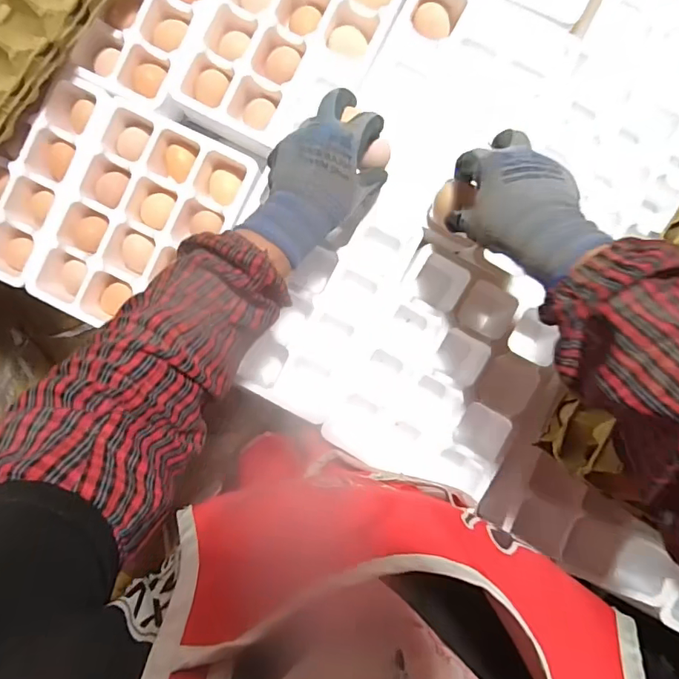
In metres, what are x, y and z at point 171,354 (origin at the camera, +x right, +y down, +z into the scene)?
(-0.119, 0.009, 0.332)

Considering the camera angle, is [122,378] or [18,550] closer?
[18,550]

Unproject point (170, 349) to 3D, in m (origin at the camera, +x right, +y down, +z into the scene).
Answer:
(-0.121, 0.006, 0.335)

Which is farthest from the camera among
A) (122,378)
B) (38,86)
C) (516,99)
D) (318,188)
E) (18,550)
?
(516,99)

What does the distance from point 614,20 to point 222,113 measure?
1.373 feet

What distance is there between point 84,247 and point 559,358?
0.511 metres

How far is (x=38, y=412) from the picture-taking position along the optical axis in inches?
10.97

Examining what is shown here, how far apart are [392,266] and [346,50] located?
10.03 inches

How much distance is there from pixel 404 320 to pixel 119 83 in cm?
42.3

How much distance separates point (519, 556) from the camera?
0.295 metres

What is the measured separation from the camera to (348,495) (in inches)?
12.49

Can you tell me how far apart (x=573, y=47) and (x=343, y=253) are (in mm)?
320

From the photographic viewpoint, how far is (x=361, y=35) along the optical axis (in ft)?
1.763

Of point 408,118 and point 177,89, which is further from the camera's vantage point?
point 408,118

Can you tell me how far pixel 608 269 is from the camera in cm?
33.5

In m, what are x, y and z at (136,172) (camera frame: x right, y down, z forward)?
(-0.226, -0.186, 0.510)

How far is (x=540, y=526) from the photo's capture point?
55.9 cm

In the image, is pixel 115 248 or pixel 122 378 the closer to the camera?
pixel 122 378

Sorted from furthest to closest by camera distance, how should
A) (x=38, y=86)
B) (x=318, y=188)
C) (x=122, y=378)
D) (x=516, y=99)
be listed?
(x=516, y=99)
(x=38, y=86)
(x=318, y=188)
(x=122, y=378)

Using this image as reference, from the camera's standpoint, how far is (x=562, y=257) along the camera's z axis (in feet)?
1.172

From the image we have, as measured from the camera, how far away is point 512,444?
544mm

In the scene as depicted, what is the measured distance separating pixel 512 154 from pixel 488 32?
245 mm

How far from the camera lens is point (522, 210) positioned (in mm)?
378
